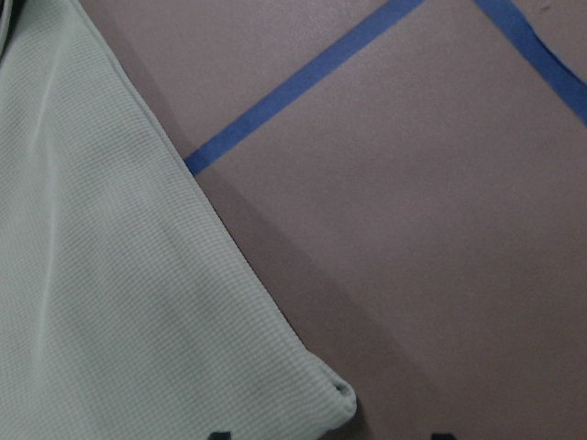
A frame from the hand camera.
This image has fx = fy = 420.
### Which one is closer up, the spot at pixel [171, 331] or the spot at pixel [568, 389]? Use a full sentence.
Looking at the spot at pixel [171, 331] and the spot at pixel [568, 389], the camera sits closer to the spot at pixel [568, 389].

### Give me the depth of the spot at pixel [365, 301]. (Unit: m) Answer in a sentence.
The camera's distance to the spot at pixel [365, 301] comes out to 0.166 m.

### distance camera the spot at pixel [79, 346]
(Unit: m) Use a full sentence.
The range from the camera to the spot at pixel [79, 346] is 0.188 m.

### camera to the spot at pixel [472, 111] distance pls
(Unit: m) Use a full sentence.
The distance from the camera to the spot at pixel [472, 111] is 0.163 m.

